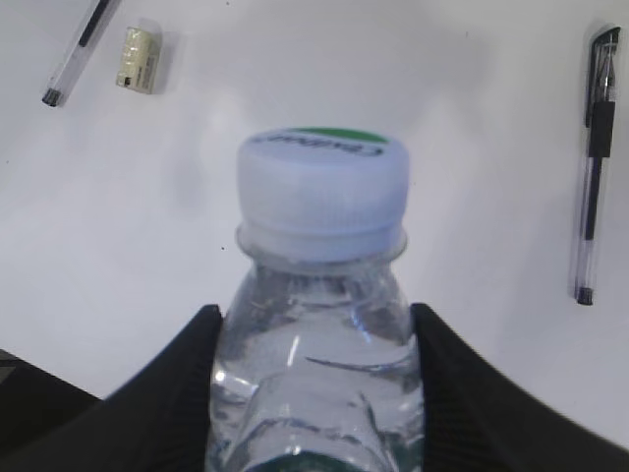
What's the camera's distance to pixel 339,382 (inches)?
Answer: 3.7 inches
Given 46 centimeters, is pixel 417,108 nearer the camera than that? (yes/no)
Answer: yes
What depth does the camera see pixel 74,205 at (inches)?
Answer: 11.7 inches
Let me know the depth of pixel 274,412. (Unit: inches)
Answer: 3.7 inches
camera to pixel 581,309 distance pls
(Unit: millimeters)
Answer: 280 millimeters
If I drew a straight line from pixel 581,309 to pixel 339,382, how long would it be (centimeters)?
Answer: 23.8 centimeters
